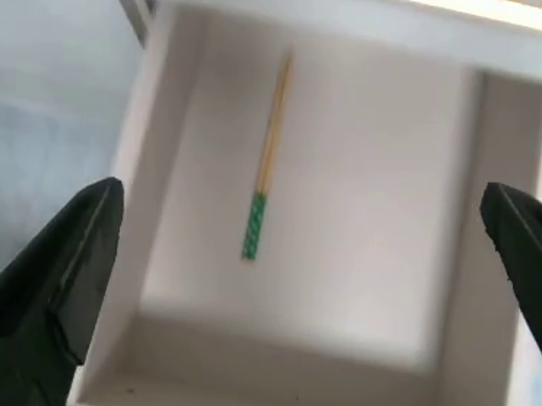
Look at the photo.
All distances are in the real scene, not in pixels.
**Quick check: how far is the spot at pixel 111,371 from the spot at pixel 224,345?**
11.4 centimetres.

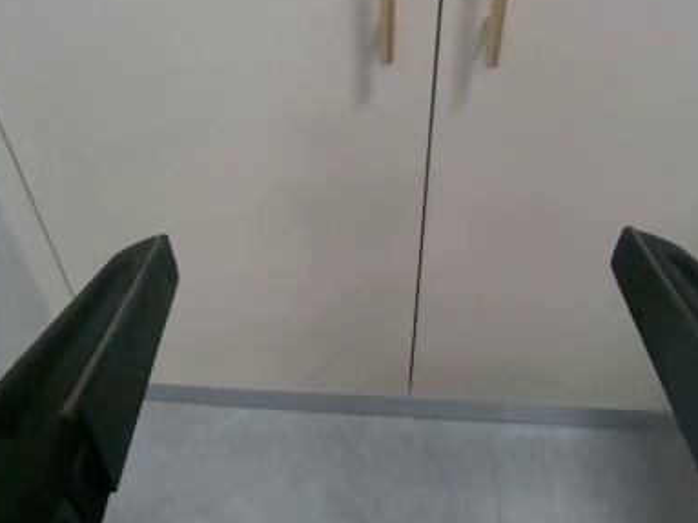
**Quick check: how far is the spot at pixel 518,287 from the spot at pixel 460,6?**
28.5 centimetres.

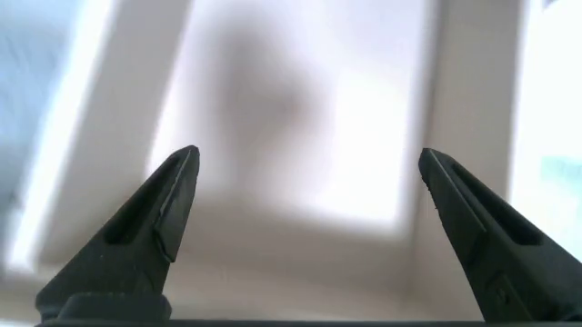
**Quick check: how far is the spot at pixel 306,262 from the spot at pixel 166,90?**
25.9 centimetres.

